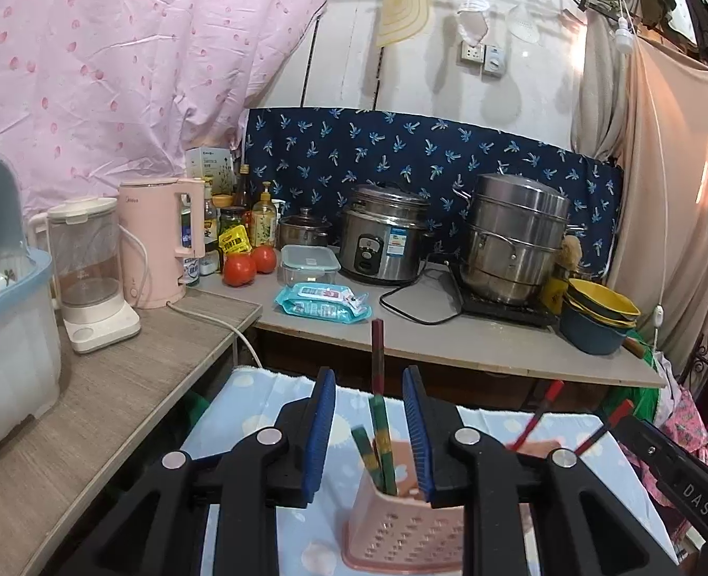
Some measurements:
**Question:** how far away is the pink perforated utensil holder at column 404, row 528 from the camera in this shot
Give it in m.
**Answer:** ~0.192 m

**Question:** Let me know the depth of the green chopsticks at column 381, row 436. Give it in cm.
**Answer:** ~15.8 cm

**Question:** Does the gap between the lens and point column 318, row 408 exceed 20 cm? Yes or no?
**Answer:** no

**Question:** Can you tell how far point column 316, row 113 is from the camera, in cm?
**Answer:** ~102.3 cm

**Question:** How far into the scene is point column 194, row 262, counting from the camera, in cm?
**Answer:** ~71.5 cm

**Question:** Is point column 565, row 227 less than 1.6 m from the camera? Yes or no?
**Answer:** yes

